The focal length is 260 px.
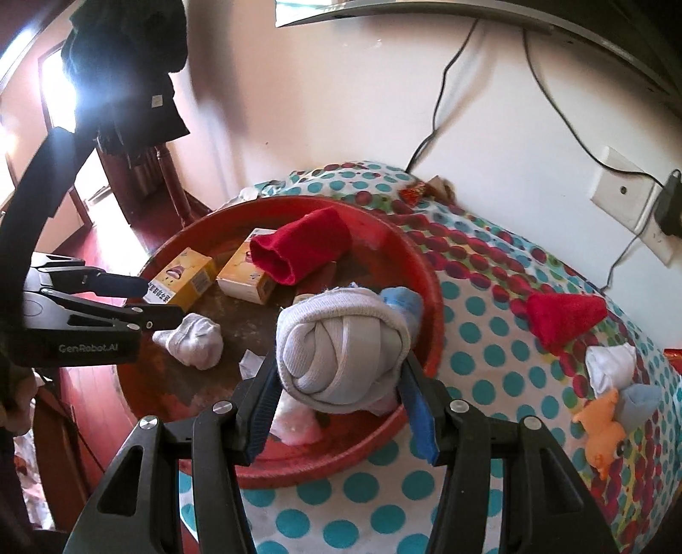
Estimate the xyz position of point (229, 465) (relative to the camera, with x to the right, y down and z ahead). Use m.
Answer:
(-0.030, 0.047, 0.054)

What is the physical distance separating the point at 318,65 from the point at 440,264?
0.449 m

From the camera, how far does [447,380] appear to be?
199mm

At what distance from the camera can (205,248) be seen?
0.309m

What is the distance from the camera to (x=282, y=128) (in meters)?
0.554

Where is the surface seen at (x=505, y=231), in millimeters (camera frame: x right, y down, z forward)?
(249, -88, 332)

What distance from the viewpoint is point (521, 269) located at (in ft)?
0.930

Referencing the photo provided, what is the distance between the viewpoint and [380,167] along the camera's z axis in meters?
0.414

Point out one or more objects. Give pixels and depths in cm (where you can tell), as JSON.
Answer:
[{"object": "orange toy", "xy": [603, 431]}, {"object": "round red tray", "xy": [431, 298], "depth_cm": 21.3}, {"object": "red sock", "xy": [563, 318], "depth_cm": 18.7}, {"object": "pale blue sock", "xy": [642, 403]}, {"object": "white sock", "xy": [608, 369]}, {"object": "rolled grey-white sock ball", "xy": [341, 341], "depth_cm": 9.6}]

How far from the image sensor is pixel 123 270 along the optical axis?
1.218 m

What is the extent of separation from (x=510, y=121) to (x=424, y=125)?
14.0cm

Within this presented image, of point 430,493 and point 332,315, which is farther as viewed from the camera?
point 430,493

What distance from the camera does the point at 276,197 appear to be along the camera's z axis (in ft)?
1.069

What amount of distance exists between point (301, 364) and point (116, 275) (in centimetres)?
17.3

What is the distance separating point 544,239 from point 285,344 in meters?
0.395

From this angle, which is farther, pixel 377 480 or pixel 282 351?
pixel 377 480

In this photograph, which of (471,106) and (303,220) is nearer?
(303,220)

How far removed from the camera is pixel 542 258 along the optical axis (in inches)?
11.61
